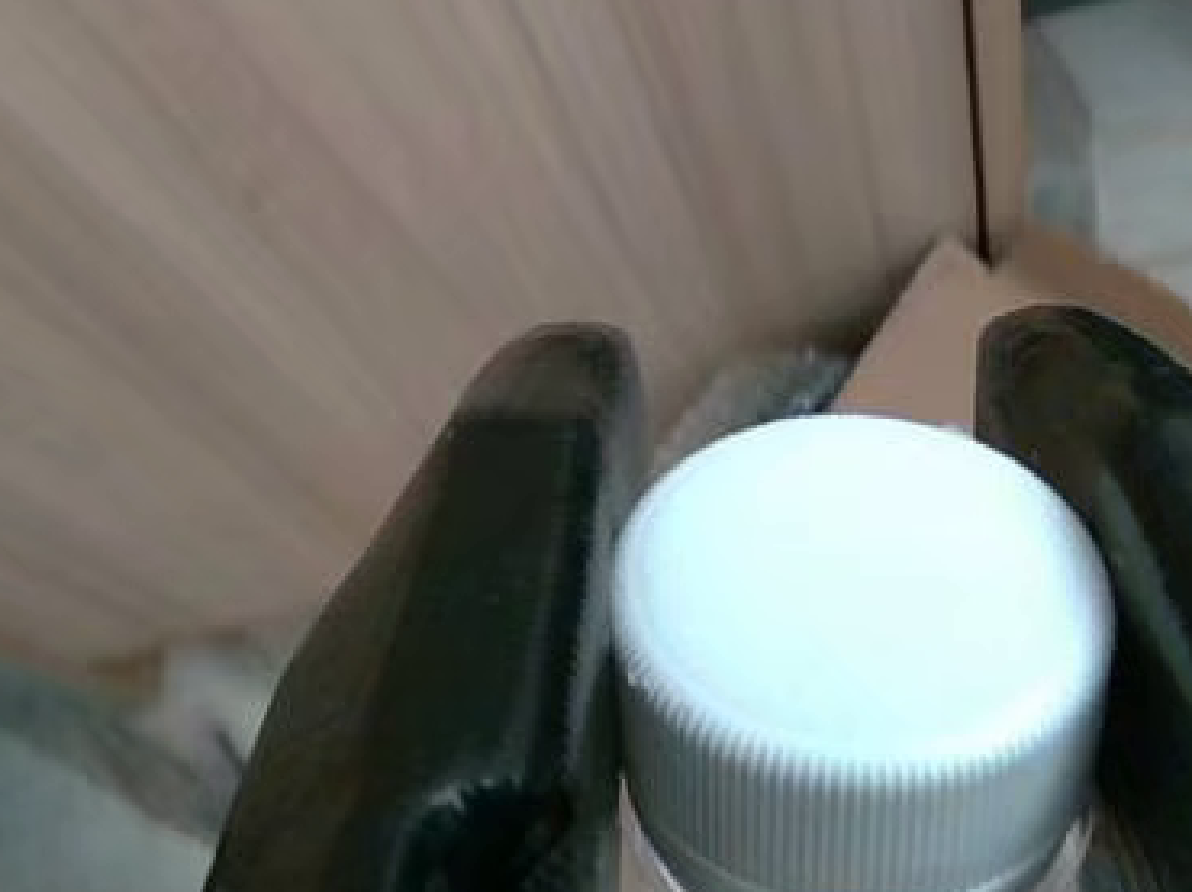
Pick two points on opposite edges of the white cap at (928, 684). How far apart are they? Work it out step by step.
Real size ≈ 2.5 cm
Edge pixels: (623, 684), (1103, 684)
Size in the image = 1103 - 623 = 480 px
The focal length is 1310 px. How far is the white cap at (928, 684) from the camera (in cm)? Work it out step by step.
Depth = focal length × real size / size in the image = 1310 × 2.5 / 480 = 6.8 cm
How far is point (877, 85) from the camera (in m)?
0.442
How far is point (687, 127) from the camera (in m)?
0.438
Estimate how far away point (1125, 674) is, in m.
0.068
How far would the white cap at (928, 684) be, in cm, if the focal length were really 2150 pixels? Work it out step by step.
Depth = focal length × real size / size in the image = 2150 × 2.5 / 480 = 11.2 cm
